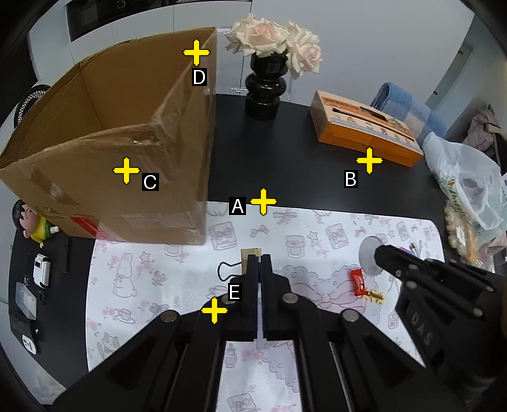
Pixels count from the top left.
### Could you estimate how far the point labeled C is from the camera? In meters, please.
0.110

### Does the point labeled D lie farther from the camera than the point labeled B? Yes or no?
no

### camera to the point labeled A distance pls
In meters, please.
0.327

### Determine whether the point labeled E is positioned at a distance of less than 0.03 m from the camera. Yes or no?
no

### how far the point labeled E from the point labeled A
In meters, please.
0.264

